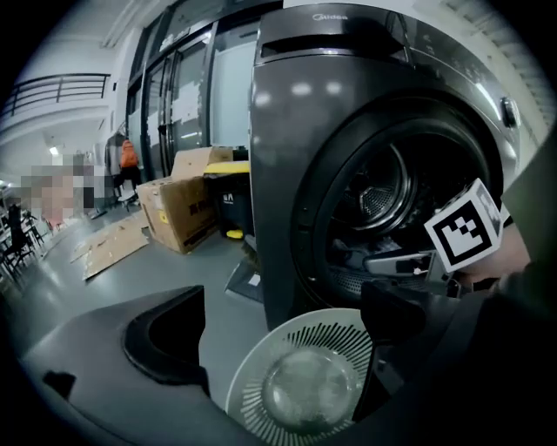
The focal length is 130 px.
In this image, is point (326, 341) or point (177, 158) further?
point (177, 158)

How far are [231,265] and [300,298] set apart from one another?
1.915ft

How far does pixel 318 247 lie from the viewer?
8.40 inches

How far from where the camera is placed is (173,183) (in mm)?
632

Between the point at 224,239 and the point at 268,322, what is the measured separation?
2.426 ft

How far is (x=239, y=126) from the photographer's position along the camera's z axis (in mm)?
1146

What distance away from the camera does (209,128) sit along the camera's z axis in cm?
117.5

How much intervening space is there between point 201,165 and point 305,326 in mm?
1113

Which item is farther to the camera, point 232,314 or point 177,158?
point 177,158

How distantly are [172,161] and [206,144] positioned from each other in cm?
78.3

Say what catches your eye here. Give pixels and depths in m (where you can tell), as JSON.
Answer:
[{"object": "dark front-loading machine", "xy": [348, 165], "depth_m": 0.149}, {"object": "basket", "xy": [305, 383]}]

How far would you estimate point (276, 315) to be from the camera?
33.0cm

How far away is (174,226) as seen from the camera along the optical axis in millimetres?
681

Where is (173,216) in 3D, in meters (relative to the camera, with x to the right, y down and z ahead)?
(-0.648, -0.038, 0.666)

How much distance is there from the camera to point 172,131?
1.281 metres

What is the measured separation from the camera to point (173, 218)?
0.668 m

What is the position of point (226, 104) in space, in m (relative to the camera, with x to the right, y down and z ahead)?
(-0.571, -1.239, 1.052)

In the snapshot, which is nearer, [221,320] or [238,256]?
[221,320]
